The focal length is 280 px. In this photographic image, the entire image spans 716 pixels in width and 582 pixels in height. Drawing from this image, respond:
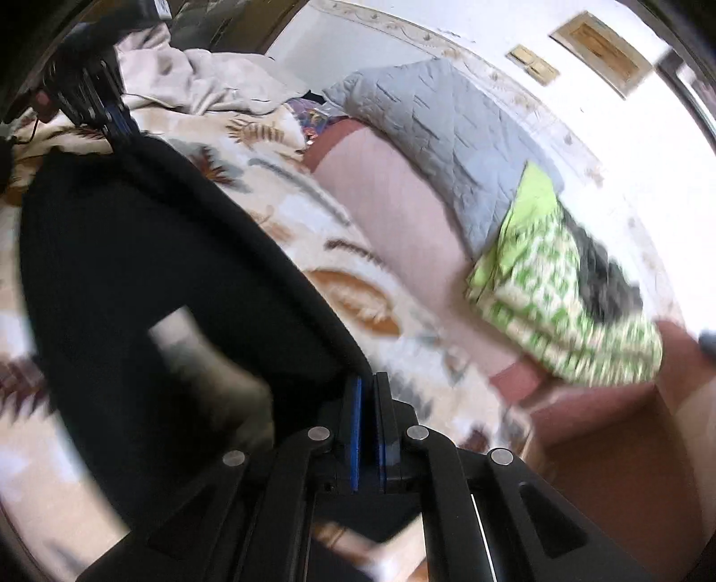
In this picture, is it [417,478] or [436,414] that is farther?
[436,414]

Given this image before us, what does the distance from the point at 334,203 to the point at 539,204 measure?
430 mm

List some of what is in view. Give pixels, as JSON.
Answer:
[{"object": "pants", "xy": [155, 245]}, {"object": "crumpled beige cloth", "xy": [202, 85]}]

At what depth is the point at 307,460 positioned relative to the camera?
66mm

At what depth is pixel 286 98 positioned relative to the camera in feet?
2.02

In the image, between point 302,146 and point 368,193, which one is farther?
point 302,146

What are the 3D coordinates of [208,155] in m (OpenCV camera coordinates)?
(-0.260, -0.255, 0.352)

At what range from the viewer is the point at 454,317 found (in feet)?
1.71

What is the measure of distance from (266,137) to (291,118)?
0.427 ft

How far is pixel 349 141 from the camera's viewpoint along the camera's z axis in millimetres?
567

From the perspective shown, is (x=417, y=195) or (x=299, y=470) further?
(x=417, y=195)

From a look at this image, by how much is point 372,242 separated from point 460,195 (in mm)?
208

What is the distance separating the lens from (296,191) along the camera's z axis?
0.47 m

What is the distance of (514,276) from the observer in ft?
1.29

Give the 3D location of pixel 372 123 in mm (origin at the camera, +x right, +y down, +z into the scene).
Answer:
(19, -441, 550)

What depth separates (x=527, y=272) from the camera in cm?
39.0

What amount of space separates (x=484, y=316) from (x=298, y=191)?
412mm

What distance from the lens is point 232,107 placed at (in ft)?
1.61
